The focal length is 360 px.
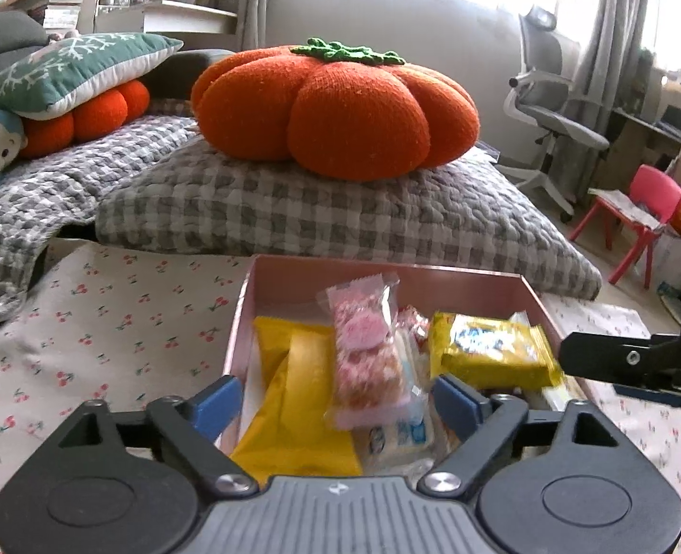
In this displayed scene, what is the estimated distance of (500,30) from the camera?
61.56 inches

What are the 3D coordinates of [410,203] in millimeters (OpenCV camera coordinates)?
(75, -79, 370)

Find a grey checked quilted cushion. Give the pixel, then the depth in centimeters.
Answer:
(320, 210), 35.4 centimeters

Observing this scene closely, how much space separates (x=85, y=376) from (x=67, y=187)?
27.5 centimetres

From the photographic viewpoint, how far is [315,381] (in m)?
0.192

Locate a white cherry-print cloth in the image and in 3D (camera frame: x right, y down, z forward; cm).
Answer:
(115, 325), at (-19.3, 3.9, 25.9)

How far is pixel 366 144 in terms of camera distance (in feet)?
1.033

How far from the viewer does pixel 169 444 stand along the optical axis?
70mm

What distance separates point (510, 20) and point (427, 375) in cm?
229.2

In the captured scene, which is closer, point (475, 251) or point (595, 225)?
point (475, 251)

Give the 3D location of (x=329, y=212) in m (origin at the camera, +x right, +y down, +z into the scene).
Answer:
(-0.011, -0.065, 0.355)

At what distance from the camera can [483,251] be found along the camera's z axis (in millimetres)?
369

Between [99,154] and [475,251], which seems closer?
[475,251]

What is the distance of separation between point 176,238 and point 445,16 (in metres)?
2.062

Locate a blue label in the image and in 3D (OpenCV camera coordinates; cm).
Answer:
(490, 344), at (9.3, 4.1, 20.2)

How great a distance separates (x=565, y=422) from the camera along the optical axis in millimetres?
73

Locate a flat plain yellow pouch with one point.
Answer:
(291, 401)

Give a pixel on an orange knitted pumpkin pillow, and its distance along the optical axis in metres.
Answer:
(334,111), 0.300 metres

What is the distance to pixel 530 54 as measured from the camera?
4.371 ft

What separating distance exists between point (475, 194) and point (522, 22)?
164.7 cm

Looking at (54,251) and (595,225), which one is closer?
(54,251)

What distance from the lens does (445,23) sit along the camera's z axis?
1.591 meters

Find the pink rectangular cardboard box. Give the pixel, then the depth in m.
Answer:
(458, 289), 0.312 m
